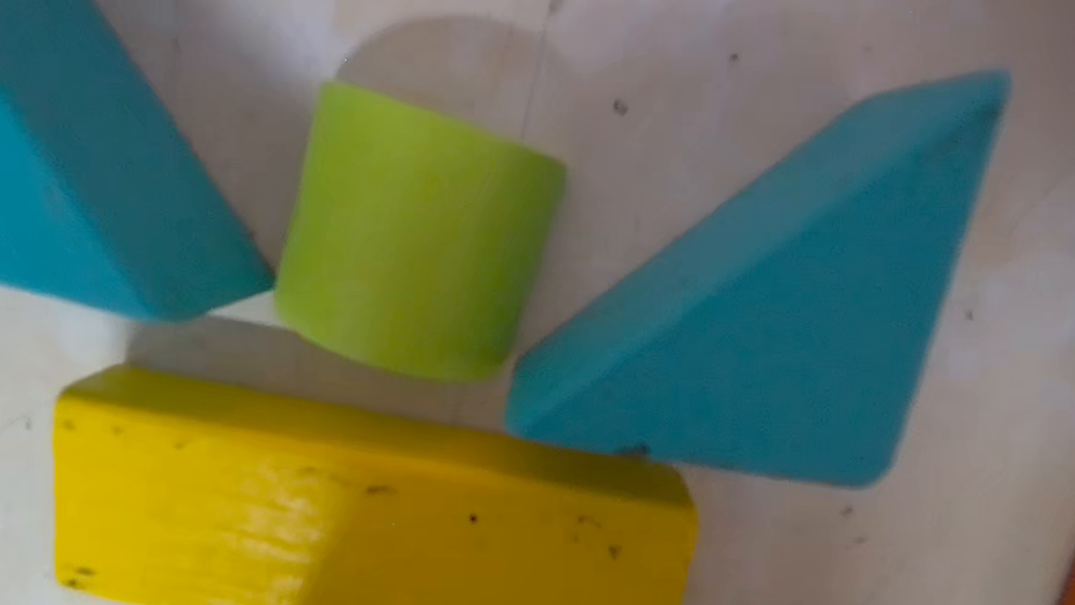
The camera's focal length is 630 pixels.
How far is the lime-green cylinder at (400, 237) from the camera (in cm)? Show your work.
Physical size: about 3.3 cm
Opposite edges: (296, 204), (534, 280)
Apparent size = sqrt((534 - 296)^2 + (280 - 204)^2) = 250 px
Distance from the camera = focal length * physical size / apparent size = 630 * 3.3 / 250 = 8.3 cm
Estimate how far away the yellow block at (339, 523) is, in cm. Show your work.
Physical size: about 8.9 cm
Opposite edges: (57, 470), (683, 589)
Apparent size = sqrt((683 - 57)^2 + (589 - 470)^2) = 637 px
Distance from the camera = focal length * physical size / apparent size = 630 * 8.9 / 637 = 8.8 cm
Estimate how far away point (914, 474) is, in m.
0.096
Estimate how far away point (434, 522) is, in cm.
8.6
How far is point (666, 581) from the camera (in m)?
0.086
